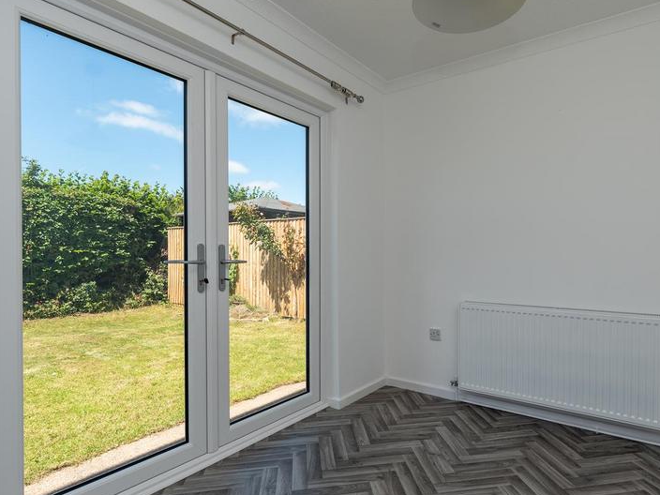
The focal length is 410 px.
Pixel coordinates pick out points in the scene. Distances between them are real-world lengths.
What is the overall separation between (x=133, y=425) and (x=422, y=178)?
8.64 ft

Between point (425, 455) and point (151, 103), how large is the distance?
2482 millimetres

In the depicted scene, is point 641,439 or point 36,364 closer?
point 36,364

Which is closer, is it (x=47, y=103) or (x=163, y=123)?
(x=47, y=103)

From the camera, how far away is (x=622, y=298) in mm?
2486

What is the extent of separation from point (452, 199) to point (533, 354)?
1.33 m

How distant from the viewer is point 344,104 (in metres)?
3.25

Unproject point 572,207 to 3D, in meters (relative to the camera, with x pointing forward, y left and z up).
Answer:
(2.69, -1.69, 0.28)

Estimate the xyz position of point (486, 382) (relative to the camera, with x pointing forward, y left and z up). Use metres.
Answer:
(2.96, -1.18, -1.01)

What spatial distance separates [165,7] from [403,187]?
2.15 metres

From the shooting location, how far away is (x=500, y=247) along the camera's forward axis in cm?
301

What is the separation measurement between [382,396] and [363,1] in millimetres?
2886

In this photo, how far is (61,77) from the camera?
193cm

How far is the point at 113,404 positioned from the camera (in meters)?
2.10

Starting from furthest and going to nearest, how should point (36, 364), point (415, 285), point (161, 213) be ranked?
point (415, 285)
point (161, 213)
point (36, 364)

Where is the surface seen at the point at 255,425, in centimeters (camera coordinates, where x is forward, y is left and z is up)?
(267, 46, -113)

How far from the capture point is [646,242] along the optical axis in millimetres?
2405

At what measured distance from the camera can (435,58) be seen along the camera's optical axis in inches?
124

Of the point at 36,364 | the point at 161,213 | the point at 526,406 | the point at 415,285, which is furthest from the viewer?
the point at 415,285

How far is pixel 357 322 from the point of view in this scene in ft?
11.1

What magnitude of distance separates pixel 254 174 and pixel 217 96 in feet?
1.68

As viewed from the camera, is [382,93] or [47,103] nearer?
[47,103]

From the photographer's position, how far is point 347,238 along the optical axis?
3293 mm
